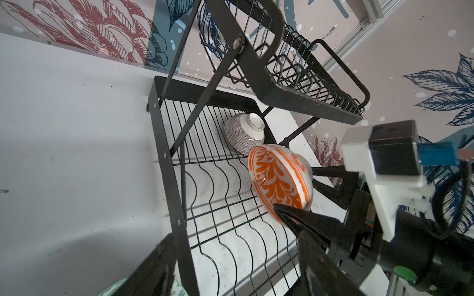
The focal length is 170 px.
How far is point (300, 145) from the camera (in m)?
0.66
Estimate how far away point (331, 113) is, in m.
0.20
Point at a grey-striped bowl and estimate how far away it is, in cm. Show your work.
Location: (244, 133)
Opposite edges: (229, 143), (262, 119)
Span in the image = √((262 − 229)² + (143 − 119)²) = 41 px
Actual span ≈ 9.9 cm
Depth = focal length × actual span / span in the image = 170 × 9.9 / 41 = 41.0 cm
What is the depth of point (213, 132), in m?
0.41
